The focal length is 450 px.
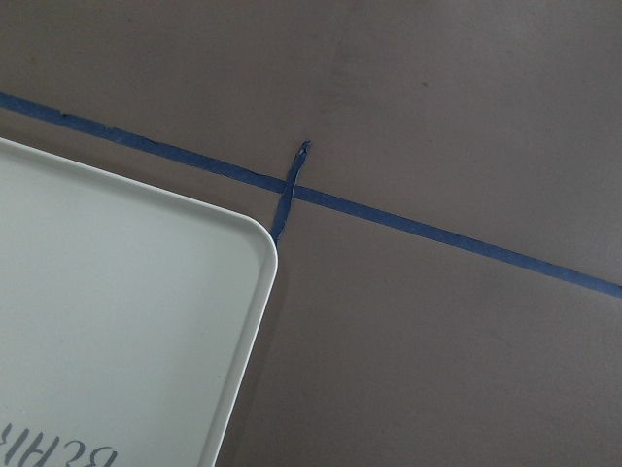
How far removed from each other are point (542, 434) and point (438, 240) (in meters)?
0.18

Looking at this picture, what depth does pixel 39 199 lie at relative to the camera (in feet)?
1.01

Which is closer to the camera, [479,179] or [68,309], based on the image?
[68,309]

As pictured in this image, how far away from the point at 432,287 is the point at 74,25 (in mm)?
322

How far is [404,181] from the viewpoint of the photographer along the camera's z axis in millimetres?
348

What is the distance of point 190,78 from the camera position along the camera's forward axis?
32.6cm

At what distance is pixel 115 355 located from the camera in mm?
313

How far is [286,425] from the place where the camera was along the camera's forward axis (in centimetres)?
33.0

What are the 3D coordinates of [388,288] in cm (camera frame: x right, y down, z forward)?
(5.8, 4.0, 34.4)

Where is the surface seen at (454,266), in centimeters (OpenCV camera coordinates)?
(11.1, 2.3, 35.2)

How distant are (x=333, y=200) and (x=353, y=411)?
0.16 m

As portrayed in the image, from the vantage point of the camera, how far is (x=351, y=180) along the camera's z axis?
342 mm

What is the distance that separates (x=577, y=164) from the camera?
0.37m

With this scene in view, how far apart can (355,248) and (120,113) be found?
19.5 centimetres

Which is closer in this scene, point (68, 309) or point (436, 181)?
point (68, 309)

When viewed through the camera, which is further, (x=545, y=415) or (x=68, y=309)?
(x=545, y=415)

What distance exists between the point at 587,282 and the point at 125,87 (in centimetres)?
38.7

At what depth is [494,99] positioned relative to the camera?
0.36m

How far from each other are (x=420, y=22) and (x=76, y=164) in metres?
0.28

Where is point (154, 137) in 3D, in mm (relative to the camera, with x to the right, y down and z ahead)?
(-112, -70, 322)

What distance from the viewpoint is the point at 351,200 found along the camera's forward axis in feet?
1.12
